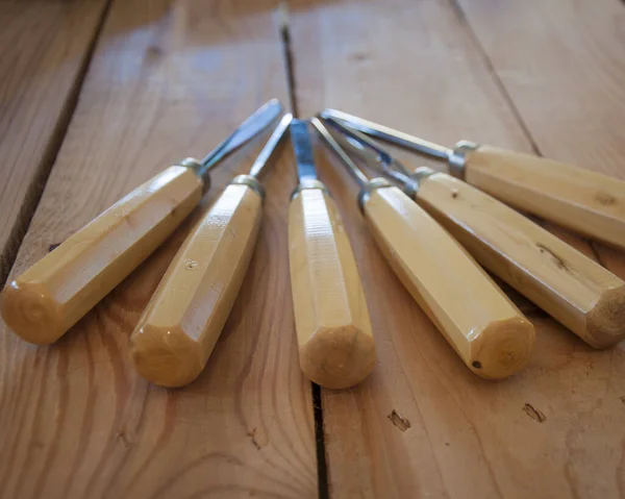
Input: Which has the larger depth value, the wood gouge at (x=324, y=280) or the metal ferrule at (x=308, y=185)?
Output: the metal ferrule
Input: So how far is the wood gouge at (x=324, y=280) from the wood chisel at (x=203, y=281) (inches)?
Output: 2.1in
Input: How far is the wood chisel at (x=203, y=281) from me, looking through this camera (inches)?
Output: 16.3in
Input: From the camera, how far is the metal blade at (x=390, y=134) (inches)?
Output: 22.7in
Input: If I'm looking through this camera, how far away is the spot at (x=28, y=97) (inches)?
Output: 24.4in
